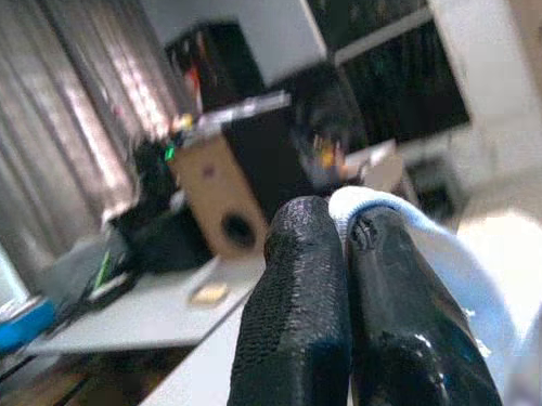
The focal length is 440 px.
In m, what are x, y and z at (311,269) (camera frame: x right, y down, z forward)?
(0.006, 0.010, 0.068)

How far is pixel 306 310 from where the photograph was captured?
0.203 ft

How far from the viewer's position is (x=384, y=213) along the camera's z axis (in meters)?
0.082

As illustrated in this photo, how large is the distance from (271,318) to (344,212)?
0.030m

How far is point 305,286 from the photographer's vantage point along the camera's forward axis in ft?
0.214

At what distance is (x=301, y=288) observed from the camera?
65mm

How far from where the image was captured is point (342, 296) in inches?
2.59

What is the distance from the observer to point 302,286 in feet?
0.214

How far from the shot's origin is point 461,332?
0.060 m

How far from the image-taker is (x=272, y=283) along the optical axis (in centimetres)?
6.9

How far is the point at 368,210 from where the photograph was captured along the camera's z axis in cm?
8.3

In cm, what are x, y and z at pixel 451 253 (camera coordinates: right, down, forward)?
(4.1, 1.2, 9.8)

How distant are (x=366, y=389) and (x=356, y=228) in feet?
0.093

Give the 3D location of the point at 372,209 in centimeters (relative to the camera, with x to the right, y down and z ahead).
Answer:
(1.9, 0.1, 8.4)
